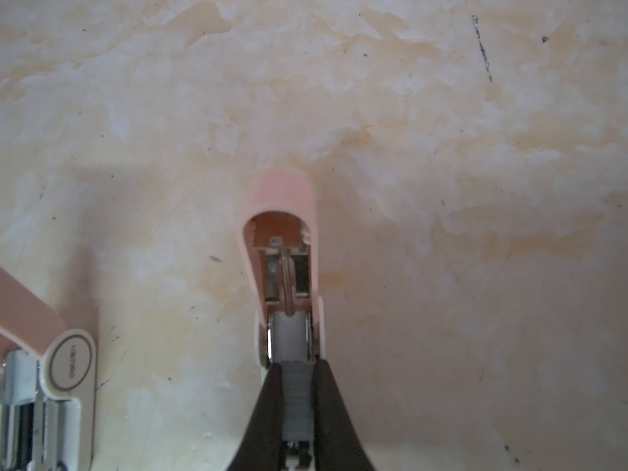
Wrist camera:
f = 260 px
### depth of point column 163, row 321
0.124 metres

### Which is nearer to us in this shot, point column 155, row 377 or point column 527, row 190?
point column 155, row 377

### depth from camera for point column 207, row 28
0.157 metres

### Looking at this photo, would you say point column 560, row 437 is nearer to the camera than point column 559, row 67? (Y/N)
Y

### What is the depth value of point column 48, row 388?
0.096 metres

